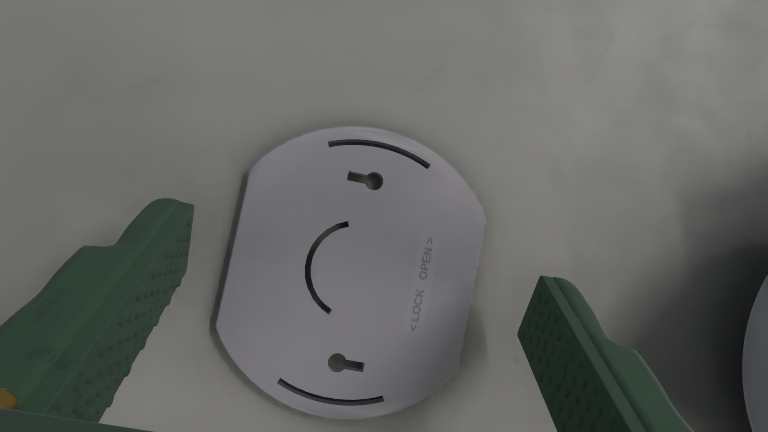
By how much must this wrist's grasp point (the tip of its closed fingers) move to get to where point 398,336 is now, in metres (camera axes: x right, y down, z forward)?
(0.009, 0.020, 0.017)

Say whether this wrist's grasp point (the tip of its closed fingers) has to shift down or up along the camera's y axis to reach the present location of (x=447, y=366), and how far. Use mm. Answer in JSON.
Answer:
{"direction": "down", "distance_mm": 30}

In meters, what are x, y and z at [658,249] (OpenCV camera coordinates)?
(0.089, 0.011, 0.186)

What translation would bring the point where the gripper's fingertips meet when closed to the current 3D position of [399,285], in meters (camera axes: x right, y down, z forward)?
(0.009, 0.006, 0.017)

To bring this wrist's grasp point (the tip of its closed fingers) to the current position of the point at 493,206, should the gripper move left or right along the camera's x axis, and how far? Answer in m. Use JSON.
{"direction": "right", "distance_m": 0.039}

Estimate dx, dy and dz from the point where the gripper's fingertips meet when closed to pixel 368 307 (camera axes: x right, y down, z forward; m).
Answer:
(0.000, 0.012, 0.016)

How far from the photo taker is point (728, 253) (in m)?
0.189

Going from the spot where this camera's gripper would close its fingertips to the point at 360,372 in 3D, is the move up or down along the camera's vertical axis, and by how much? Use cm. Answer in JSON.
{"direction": "down", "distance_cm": 3.0}

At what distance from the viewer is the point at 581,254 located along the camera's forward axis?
0.597 feet

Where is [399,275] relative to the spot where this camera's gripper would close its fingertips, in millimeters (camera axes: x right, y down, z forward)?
(9, 3, 18)

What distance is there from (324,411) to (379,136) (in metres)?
0.082

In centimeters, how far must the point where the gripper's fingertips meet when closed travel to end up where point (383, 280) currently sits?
1.8

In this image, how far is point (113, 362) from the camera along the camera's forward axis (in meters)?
0.099

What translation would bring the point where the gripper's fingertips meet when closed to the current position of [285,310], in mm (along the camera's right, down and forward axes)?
(-23, 12, 12)

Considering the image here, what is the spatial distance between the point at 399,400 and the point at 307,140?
0.081m

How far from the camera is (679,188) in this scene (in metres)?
0.188

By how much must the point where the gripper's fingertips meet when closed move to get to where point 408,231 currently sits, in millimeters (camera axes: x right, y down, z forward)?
(12, -10, 19)

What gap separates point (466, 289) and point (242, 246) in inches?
2.64

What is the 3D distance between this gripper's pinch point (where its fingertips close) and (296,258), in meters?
0.025

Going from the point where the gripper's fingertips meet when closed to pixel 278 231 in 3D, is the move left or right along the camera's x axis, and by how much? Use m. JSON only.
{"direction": "left", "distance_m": 0.026}
